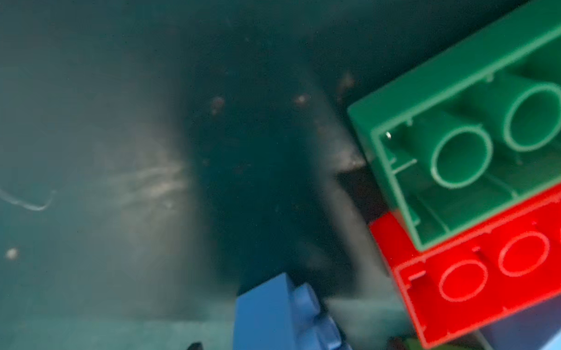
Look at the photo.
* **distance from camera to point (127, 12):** 70 millimetres.
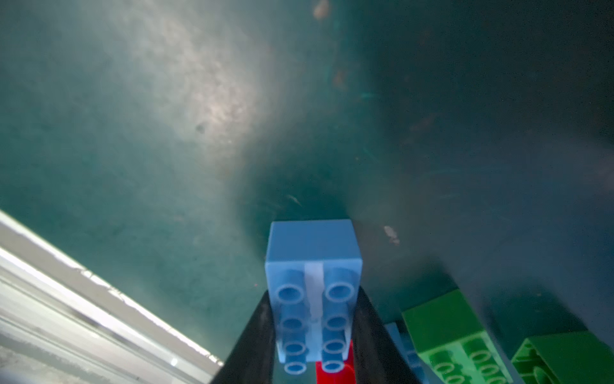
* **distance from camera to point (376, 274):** 104 millimetres.
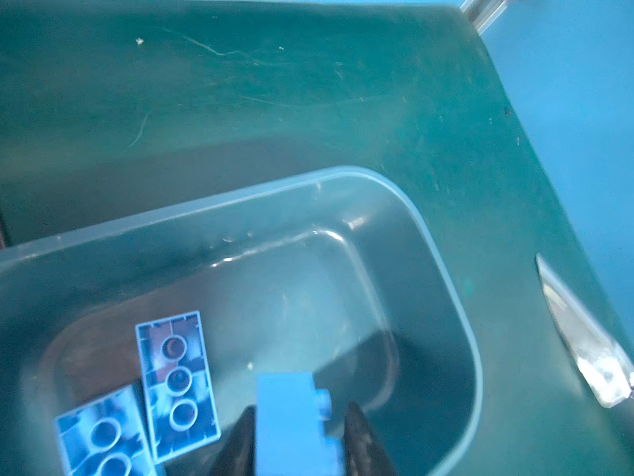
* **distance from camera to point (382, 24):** 326 millimetres.
